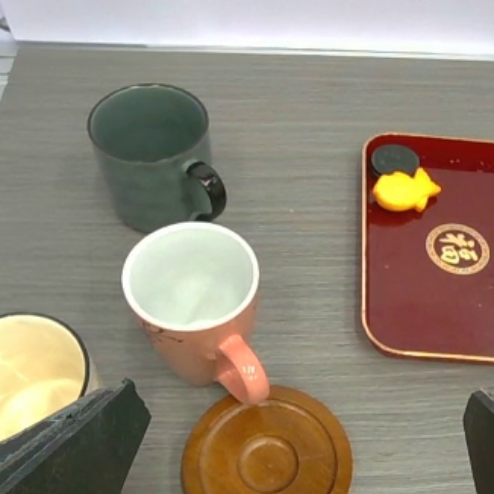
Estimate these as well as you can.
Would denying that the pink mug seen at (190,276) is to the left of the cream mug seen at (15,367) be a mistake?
no
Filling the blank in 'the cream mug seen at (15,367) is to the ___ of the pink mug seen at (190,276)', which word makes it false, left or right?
right
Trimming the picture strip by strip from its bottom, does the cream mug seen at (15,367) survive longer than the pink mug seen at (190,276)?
no
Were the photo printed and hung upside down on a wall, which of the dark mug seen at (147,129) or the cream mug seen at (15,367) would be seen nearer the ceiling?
the cream mug
